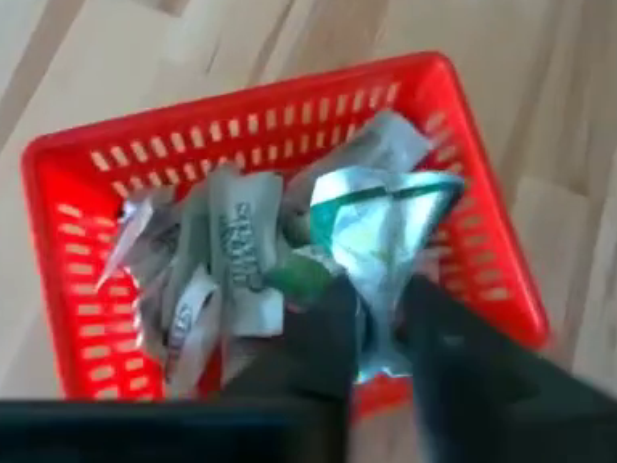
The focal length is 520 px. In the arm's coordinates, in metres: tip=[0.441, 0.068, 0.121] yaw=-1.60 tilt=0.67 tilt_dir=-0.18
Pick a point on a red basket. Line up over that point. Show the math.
Red basket: at (79, 171)
Where the gripper would land: (334, 339)
Offset right in the image ≈ -0.094 m
Offset up in the image ≈ 0.053 m
Image right, in the arm's axes = (cos(yaw), sin(yaw)) = (cos(-1.60), sin(-1.60)) = (-0.029, -1.000)
Image up, in the arm's axes = (-sin(yaw), cos(yaw)) = (1.000, -0.029)
Move = offset right × image right + offset up × image up = -0.094 × (-0.029, -1.000) + 0.053 × (1.000, -0.029) = (0.056, 0.092) m
Target = tip + move = (0.441, 0.068) + (0.056, 0.092) = (0.497, 0.160) m
Length of the move = √(0.056² + 0.092²) = 0.108 m
Lined up before the move (within 0.02 m)? 0.108 ≥ 0.02, so no
